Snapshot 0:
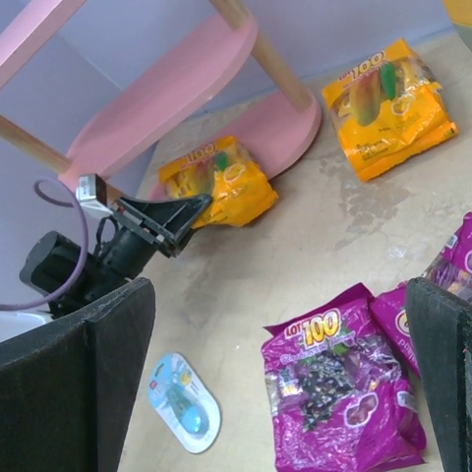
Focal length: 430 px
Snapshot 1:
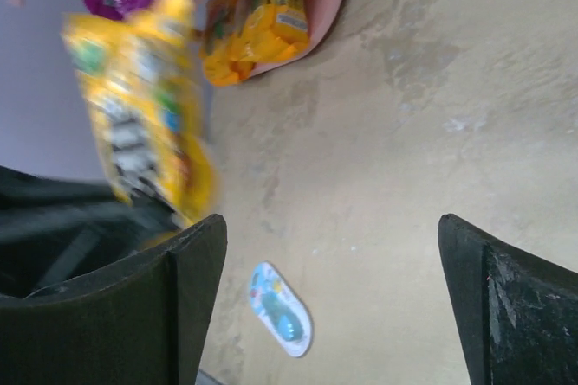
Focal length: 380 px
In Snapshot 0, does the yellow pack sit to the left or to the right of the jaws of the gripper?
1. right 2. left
1
